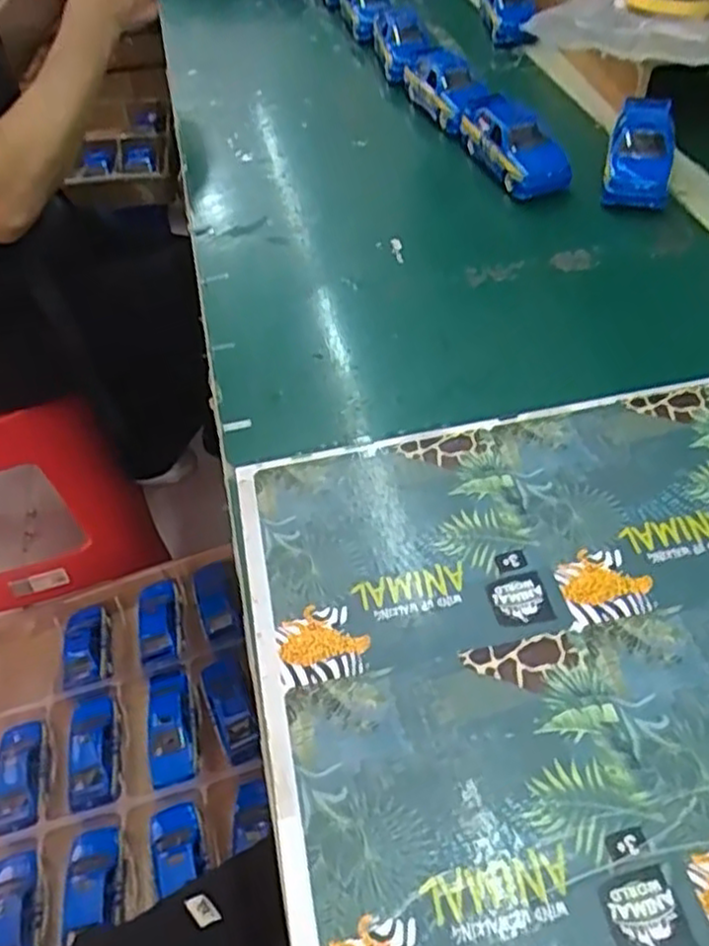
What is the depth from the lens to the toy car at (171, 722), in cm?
80.9
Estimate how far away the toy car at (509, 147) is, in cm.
61.8
